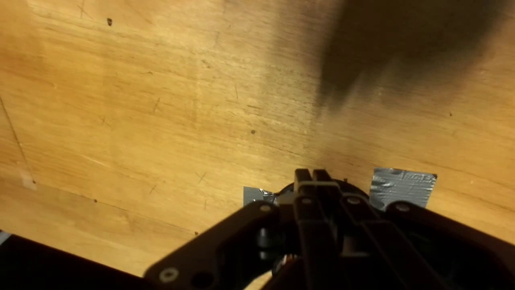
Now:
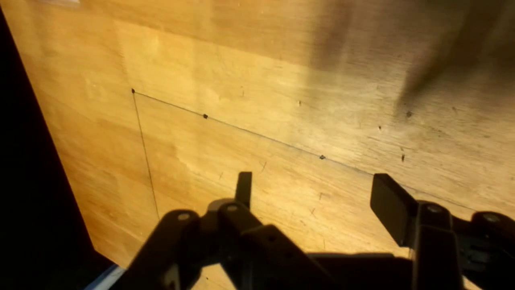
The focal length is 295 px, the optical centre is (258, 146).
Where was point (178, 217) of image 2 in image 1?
on the gripper
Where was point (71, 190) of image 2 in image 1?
out of view
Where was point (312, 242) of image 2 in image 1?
[226, 100]
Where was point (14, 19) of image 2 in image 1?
out of view
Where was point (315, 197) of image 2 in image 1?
[222, 13]
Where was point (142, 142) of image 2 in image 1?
out of view
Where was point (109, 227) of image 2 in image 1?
out of view
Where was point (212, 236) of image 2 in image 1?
on the gripper
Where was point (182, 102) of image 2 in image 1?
out of view
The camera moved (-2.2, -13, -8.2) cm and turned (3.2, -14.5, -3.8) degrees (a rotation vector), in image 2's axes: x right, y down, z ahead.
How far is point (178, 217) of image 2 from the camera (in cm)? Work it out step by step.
In image 1: it moves with the camera, so can't triangulate
Depth ≈ 11.1 cm
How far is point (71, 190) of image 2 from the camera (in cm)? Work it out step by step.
In image 1: out of view, so can't triangulate
Depth ≈ 59.0 cm
